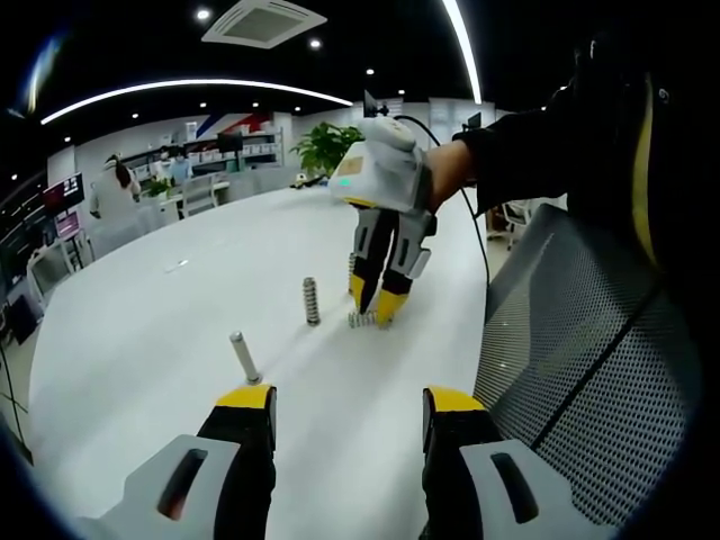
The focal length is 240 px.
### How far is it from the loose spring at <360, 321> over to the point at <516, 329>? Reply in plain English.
Going straight from the loose spring at <360, 321> to the point at <516, 329> covers 7.3 inches.

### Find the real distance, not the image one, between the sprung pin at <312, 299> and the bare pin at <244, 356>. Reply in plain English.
The distance from the sprung pin at <312, 299> to the bare pin at <244, 356> is 4.0 inches.

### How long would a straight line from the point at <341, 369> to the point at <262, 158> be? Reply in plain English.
Going straight from the point at <341, 369> to the point at <262, 158> covers 251.4 inches.

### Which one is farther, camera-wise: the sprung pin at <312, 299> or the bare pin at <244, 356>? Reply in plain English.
Of the sprung pin at <312, 299> and the bare pin at <244, 356>, the camera is farther from the sprung pin.

